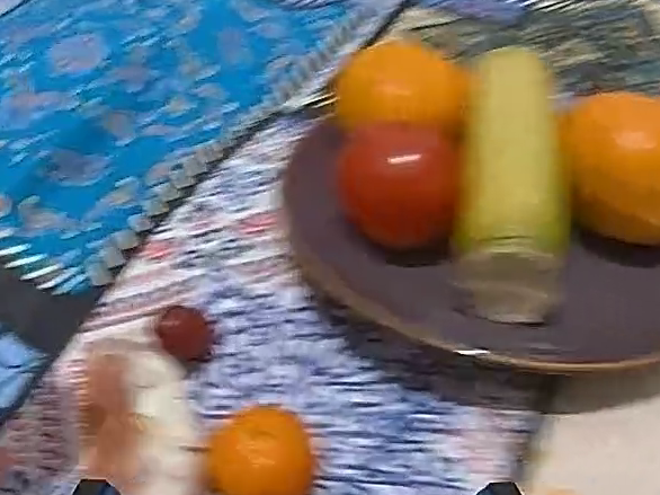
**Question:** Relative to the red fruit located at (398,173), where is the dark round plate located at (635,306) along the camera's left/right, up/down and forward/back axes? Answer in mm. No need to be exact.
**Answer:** right 88 mm, down 46 mm, back 4 mm

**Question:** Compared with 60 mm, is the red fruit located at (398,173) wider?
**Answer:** no

